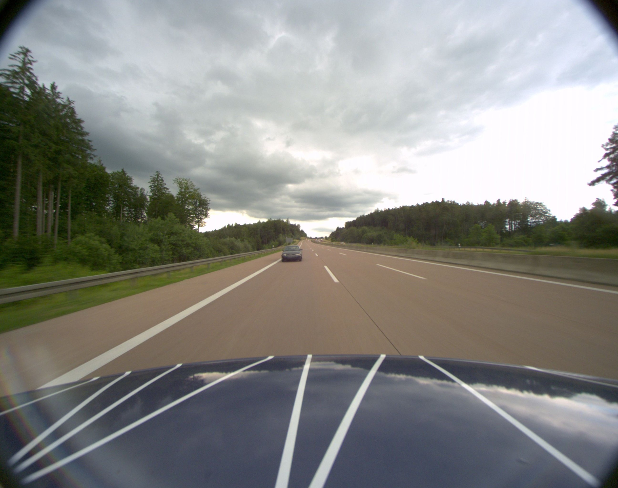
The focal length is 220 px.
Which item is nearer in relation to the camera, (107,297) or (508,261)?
(107,297)

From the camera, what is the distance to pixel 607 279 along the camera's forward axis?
266 inches

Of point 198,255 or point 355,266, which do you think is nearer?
point 355,266

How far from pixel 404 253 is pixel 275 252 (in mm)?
22215

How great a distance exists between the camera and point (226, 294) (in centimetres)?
737

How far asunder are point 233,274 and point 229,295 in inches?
204

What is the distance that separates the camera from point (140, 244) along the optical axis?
43.4 m

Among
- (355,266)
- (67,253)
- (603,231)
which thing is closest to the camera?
(355,266)

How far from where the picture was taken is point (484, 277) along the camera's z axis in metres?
9.42

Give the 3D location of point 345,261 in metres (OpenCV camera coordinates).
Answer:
(2.95, 1.29, 18.40)

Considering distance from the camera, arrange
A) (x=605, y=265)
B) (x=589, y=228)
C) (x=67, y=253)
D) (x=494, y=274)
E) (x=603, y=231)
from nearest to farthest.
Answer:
1. (x=605, y=265)
2. (x=494, y=274)
3. (x=67, y=253)
4. (x=603, y=231)
5. (x=589, y=228)

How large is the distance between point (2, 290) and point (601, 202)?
76989 millimetres

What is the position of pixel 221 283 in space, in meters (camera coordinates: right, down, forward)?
(-3.95, 1.62, 9.61)

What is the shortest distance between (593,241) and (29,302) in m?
71.5

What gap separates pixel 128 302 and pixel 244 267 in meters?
8.94

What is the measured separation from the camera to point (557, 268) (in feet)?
26.8

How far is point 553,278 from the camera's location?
8.13 metres

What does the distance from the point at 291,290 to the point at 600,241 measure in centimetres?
6391

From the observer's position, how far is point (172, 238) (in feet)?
171

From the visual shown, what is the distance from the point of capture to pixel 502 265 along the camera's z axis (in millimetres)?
10515

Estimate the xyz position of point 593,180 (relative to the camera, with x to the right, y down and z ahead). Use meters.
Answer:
(73.92, -17.16, 56.66)

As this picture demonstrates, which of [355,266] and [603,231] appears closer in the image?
[355,266]

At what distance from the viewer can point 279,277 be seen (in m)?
11.0
